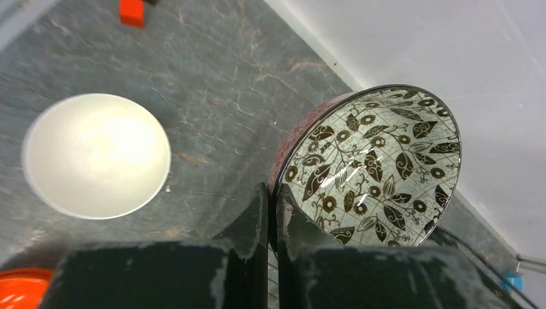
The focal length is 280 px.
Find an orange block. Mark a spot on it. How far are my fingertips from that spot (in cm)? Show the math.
Where the fingertips would meet: at (273, 190), depth ≈ 14.9 cm
Orange block: at (131, 13), depth ≈ 33.7 cm
Ahead = object depth - fingertip depth = 33.7 - 14.9 = 18.8 cm
Right of the fingertips ≈ -17.6 cm
Down from the fingertips ≈ -19.3 cm
Straight-line distance = √(ahead² + right² + down²) = √(18.8² + (-17.6)² + (-19.3)²) = 32.2 cm
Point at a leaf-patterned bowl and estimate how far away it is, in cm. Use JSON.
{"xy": [366, 164], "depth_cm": 19.0}
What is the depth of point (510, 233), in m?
0.697
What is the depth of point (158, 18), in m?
0.372
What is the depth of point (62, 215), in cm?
31.5
